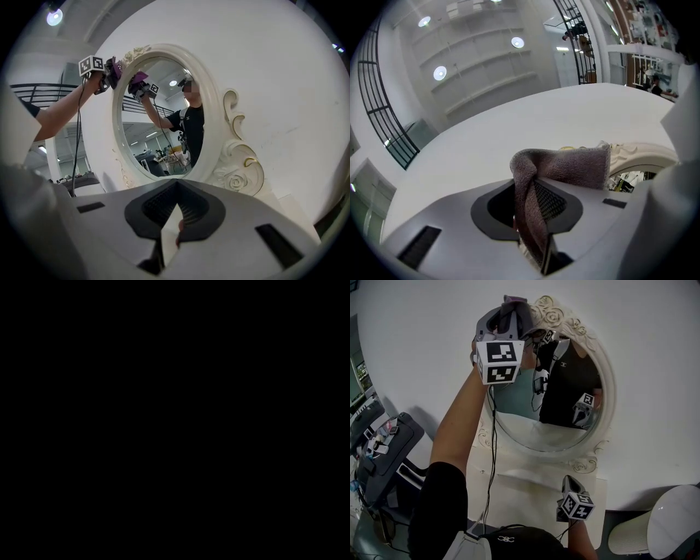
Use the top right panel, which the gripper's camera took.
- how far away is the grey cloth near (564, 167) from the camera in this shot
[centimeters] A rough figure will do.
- 10 cm
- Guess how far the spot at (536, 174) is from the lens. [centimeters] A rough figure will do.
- 9 cm
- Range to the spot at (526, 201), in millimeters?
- 89 mm
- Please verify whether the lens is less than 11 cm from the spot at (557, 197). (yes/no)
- yes
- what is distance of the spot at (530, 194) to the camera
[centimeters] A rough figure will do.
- 9 cm
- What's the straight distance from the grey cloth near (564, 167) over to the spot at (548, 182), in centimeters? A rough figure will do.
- 3 cm
